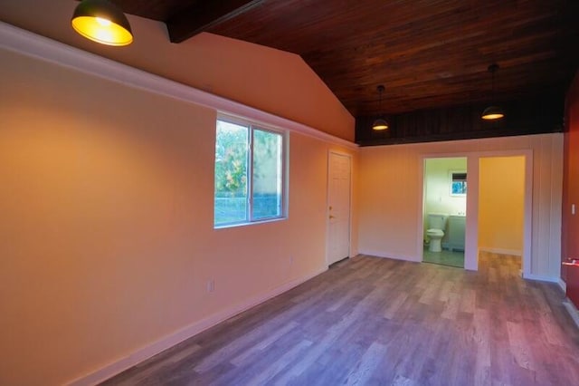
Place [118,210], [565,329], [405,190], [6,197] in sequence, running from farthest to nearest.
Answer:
[405,190] → [565,329] → [118,210] → [6,197]

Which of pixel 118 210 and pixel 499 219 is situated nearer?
pixel 118 210

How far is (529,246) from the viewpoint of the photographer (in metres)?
4.66

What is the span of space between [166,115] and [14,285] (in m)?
1.60

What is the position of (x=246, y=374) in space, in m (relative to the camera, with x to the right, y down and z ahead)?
(-0.34, 1.42, 2.24)

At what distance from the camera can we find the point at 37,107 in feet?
5.99

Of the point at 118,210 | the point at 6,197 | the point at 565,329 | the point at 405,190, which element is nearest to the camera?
the point at 6,197

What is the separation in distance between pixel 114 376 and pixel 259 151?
8.70 ft

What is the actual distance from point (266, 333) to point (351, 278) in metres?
2.14

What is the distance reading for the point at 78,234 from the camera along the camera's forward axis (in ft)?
6.64

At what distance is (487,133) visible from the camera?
4898 millimetres

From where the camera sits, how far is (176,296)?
2.67 meters

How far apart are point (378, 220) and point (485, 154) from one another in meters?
2.25

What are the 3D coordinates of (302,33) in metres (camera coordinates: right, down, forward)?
(0.16, -1.97, 3.54)

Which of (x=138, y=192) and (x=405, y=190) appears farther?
(x=405, y=190)

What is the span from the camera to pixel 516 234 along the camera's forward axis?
6.23 metres

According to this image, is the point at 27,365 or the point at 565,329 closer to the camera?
the point at 27,365

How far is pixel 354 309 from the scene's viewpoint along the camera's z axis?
345 cm

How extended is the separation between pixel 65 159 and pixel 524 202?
240 inches

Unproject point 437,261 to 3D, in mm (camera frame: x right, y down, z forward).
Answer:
(2943, 1359, 5672)

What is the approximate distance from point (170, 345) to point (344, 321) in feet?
5.82

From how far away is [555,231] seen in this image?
4473mm

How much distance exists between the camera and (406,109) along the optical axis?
545cm
